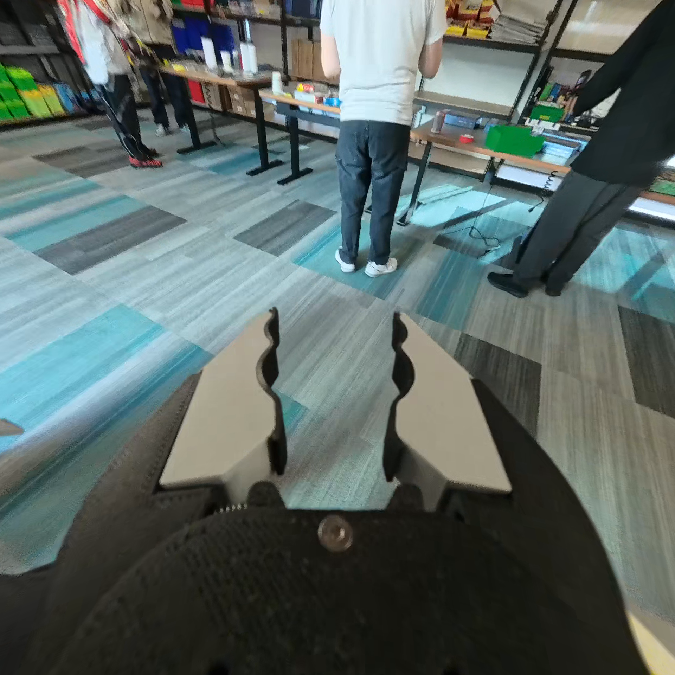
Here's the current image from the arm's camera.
The distance between the lens and the surface at (x=365, y=361) is 1.52 m.
From where the picture was taken, the surface at (x=208, y=284) is about 1.85 m away.
Along the viewing axis, the surface at (x=177, y=144) lies beyond the surface at (x=364, y=280) by 1.55 m.
Along the camera's viewing axis, the surface at (x=44, y=66) is 3.60 m out.
The surface at (x=45, y=86) has a depth from the camera of 3.56 m.
From the viewpoint of this photo, the surface at (x=354, y=12) is 1.13 m away.
